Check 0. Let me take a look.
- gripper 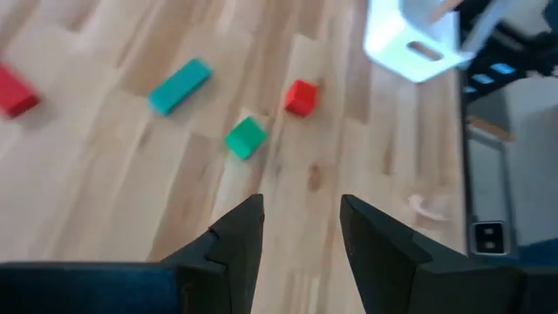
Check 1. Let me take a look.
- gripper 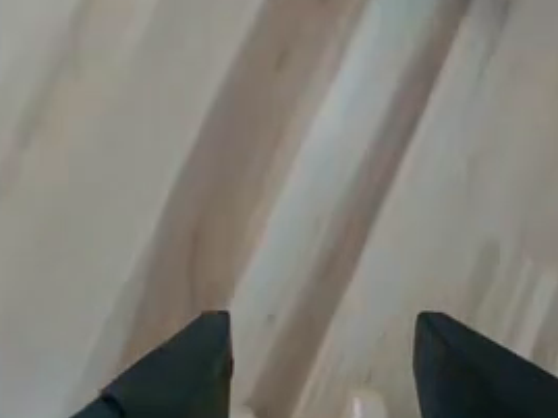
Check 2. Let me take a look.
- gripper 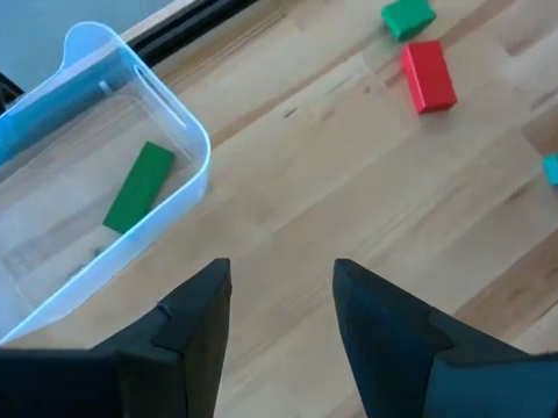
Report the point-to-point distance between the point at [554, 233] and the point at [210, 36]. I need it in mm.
Around 344 millimetres
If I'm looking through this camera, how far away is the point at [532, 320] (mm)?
Around 313 millimetres
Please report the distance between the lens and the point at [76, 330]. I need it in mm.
Around 287 millimetres
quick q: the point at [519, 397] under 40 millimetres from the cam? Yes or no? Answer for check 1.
No
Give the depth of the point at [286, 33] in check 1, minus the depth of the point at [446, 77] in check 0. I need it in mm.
-195 millimetres
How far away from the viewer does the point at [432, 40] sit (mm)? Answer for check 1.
Around 318 millimetres
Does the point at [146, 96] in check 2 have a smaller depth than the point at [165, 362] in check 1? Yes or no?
No
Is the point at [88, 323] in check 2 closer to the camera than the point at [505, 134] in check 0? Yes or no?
Yes
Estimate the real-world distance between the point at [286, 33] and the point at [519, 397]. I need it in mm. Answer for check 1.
Around 258 millimetres
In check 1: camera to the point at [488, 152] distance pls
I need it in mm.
Around 314 millimetres
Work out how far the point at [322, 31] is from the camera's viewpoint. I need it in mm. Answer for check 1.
Around 313 millimetres
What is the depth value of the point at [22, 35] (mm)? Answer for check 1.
Around 297 millimetres
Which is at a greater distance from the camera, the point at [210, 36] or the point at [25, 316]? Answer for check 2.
The point at [210, 36]
